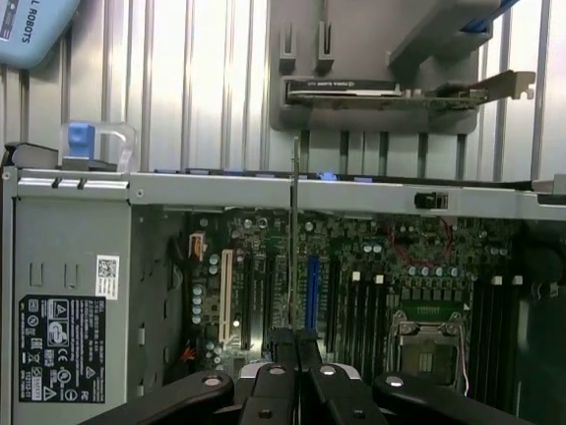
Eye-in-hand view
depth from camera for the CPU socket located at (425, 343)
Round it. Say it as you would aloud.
thirty-seven centimetres
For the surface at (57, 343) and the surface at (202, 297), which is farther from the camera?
the surface at (202, 297)
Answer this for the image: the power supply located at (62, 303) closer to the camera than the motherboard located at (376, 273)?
yes
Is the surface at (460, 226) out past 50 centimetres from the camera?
no
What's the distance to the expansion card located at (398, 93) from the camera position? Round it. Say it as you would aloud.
thirty-one centimetres
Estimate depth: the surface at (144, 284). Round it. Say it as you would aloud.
twenty-five centimetres
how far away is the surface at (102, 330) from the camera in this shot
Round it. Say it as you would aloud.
twenty-two centimetres
